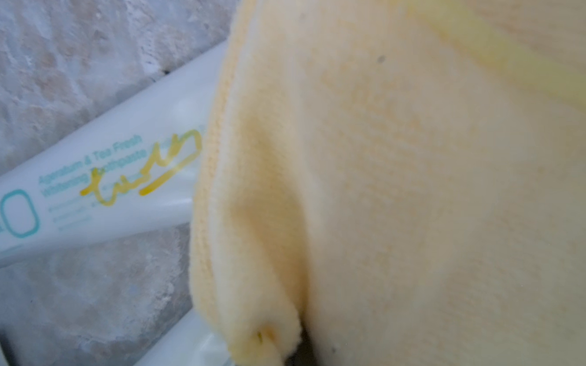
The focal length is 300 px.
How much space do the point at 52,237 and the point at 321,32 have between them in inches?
4.35

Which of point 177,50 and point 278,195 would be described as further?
point 177,50

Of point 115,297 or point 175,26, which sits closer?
point 175,26

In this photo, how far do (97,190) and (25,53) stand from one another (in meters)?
0.070

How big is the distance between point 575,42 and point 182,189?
107mm

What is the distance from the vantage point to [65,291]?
144 mm

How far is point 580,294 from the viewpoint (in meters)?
0.082

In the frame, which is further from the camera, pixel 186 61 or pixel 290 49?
pixel 186 61

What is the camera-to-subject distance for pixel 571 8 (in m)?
0.066

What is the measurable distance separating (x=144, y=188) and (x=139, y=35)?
0.051m

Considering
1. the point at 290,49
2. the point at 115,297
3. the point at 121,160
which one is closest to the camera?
the point at 290,49

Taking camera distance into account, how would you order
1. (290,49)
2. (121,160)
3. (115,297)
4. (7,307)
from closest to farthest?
1. (290,49)
2. (121,160)
3. (115,297)
4. (7,307)

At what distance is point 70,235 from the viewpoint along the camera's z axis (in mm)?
103

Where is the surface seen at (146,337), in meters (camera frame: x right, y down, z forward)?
(-0.068, 0.067, 0.138)

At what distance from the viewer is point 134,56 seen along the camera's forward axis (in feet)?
0.338

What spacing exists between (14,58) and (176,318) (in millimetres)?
122

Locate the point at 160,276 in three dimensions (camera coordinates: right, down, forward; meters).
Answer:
(-0.057, 0.037, 0.126)

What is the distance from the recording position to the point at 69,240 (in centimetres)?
10.5

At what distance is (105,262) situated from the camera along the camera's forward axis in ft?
0.434

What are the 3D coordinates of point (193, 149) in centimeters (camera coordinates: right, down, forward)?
(-3.1, -1.0, 9.1)

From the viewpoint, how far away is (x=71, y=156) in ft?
0.311

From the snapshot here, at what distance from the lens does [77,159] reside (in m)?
0.095

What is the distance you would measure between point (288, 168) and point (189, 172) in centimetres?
3.6
